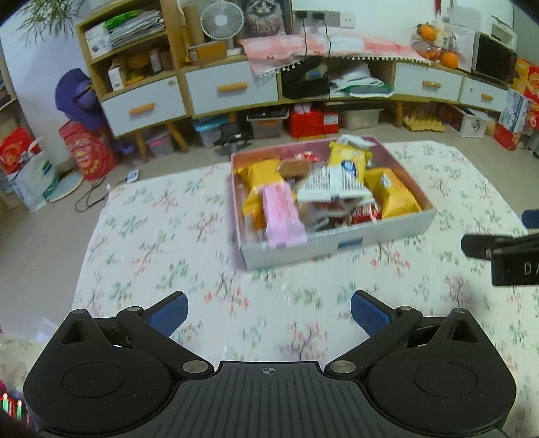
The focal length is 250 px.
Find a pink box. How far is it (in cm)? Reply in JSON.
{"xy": [257, 254], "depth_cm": 27.1}
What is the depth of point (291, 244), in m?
0.259
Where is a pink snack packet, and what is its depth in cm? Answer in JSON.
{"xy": [285, 230], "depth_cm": 25.8}
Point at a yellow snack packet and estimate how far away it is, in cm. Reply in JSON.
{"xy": [395, 199], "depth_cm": 28.8}
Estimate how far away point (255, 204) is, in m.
0.325
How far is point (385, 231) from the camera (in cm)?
27.6
